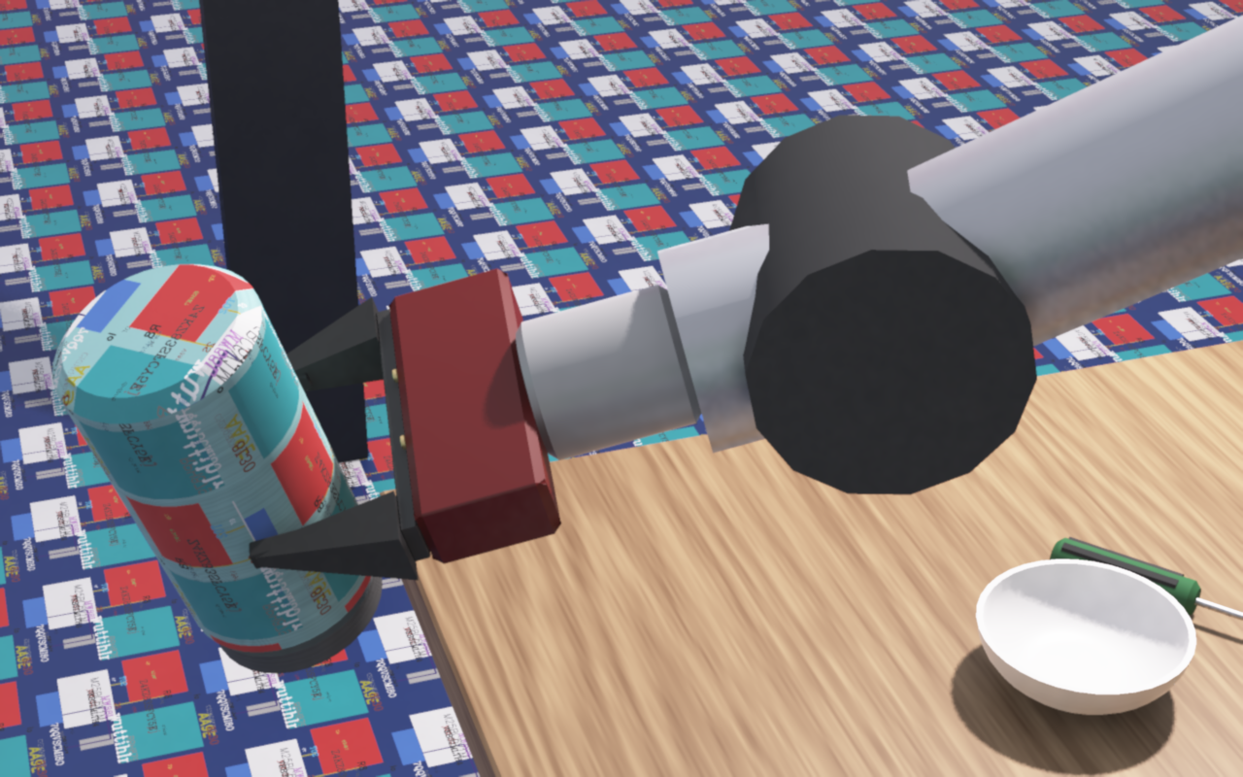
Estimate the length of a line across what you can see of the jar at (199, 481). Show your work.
Real span: about 7.2 cm
Endpoints: (131, 516), (319, 422)
Apparent span = sqrt((319 - 131)^2 + (516 - 422)^2) = 210 px
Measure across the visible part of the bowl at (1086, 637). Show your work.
Real span: about 10.1 cm
Endpoints: (977, 613), (1189, 661)
Apparent span = sqrt((1189 - 977)^2 + (661 - 613)^2) = 217 px
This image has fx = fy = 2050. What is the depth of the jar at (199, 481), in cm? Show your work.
Depth = focal length * real span / apparent span = 2050 * 7.2 / 210 = 70.3 cm
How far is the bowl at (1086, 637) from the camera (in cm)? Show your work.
Depth = focal length * real span / apparent span = 2050 * 10.1 / 217 = 95.4 cm
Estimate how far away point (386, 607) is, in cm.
218.4
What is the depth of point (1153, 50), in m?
3.533
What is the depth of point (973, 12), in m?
3.676
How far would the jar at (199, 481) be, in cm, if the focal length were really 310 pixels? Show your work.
Depth = focal length * real span / apparent span = 310 * 7.2 / 210 = 10.6 cm
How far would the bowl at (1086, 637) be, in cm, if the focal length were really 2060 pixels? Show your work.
Depth = focal length * real span / apparent span = 2060 * 10.1 / 217 = 95.9 cm
